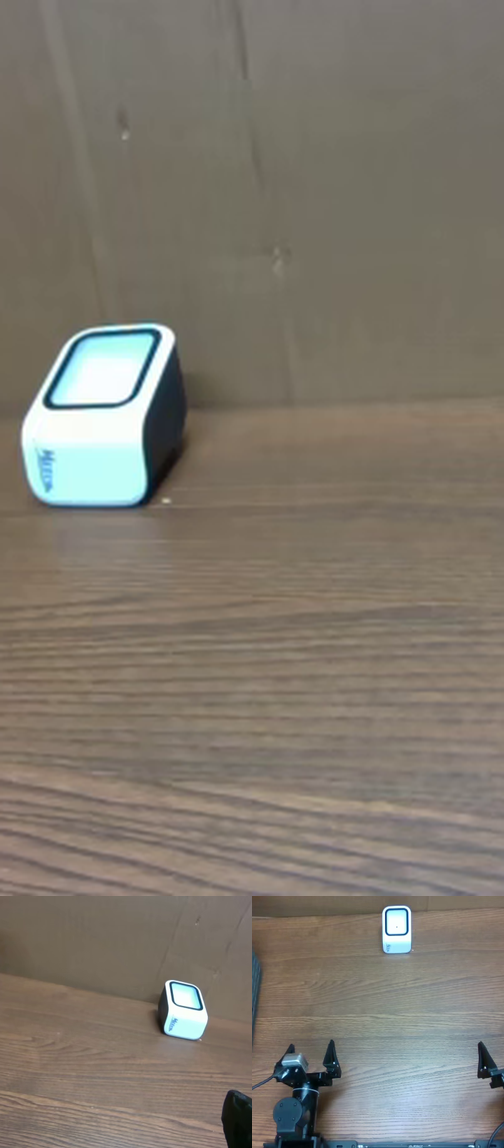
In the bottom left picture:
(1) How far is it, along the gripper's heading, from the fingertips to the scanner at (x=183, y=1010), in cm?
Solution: About 37.0 centimetres along the axis.
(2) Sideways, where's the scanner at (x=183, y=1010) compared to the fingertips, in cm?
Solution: Best guess: 17.7 centimetres right.
